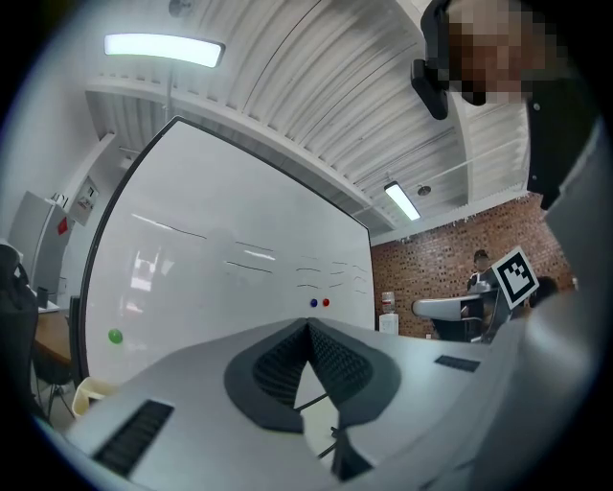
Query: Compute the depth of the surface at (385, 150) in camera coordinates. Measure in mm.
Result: 1625 millimetres
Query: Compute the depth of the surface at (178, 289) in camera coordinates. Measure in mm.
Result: 255 millimetres
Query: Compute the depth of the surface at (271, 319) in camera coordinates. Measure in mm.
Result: 391 millimetres
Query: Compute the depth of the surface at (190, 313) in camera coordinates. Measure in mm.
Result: 258 millimetres
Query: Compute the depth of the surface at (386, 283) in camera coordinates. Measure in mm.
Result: 3180 millimetres
